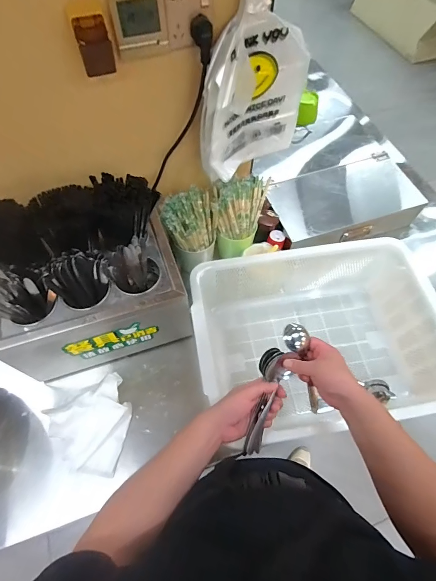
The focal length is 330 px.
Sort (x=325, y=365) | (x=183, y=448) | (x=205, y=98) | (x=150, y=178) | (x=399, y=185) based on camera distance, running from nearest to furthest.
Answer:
(x=183, y=448), (x=325, y=365), (x=205, y=98), (x=150, y=178), (x=399, y=185)

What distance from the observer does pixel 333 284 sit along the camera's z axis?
932 mm

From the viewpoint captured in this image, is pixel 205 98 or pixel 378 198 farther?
pixel 378 198

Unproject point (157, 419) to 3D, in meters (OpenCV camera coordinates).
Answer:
(-0.145, 0.312, 0.760)

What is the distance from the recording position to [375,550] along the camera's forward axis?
0.898ft

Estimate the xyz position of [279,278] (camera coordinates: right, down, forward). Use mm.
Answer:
(163, -30, 878)

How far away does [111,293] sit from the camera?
0.695 metres

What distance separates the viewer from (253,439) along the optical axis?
546 millimetres

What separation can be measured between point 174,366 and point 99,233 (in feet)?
1.197

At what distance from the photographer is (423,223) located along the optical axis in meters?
1.064

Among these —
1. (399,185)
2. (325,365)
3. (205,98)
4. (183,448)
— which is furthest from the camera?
(399,185)

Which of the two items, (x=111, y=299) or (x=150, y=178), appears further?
(x=150, y=178)

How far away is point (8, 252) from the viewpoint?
0.687 metres

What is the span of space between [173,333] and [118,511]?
468mm

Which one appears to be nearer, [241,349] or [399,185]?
[241,349]

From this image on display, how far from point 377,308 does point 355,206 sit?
0.372m

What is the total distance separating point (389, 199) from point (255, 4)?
0.680m

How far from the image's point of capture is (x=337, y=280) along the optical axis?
0.928 m

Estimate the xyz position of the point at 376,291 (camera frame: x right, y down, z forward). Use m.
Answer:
(0.432, 0.007, 0.895)

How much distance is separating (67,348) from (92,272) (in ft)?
0.582

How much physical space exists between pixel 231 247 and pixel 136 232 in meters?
0.319

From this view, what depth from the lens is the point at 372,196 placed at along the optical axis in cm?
107.1

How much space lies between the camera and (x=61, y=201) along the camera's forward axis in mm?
669
